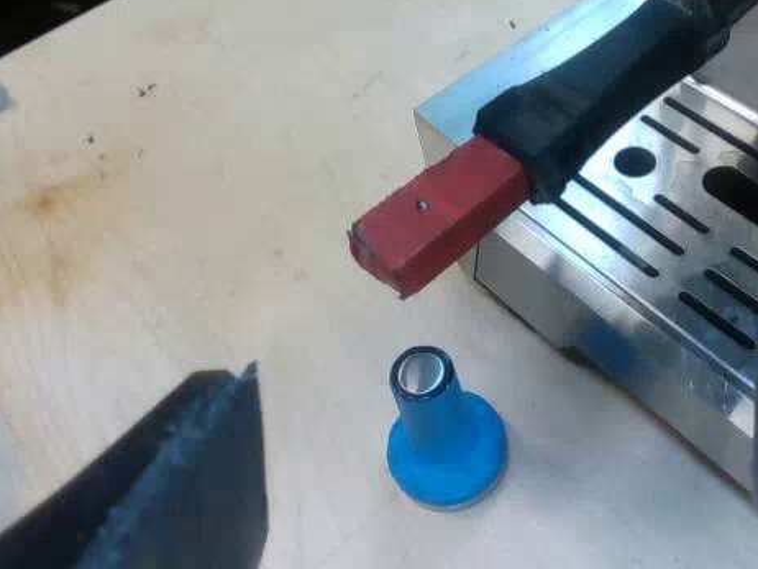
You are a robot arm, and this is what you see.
Prompt: For my lab report, what is the width of the blue tamper?
Response: 4.9 cm

Prompt: Which is farther out, the wooden table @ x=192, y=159 or the blue tamper?
Response: The wooden table

Prompt: From this vantage point, how far off is the slotted drip tray?
Response: 41.2 cm

Prompt: dist the slotted drip tray @ x=734, y=258 to the wooden table?
Response: 31.5 cm

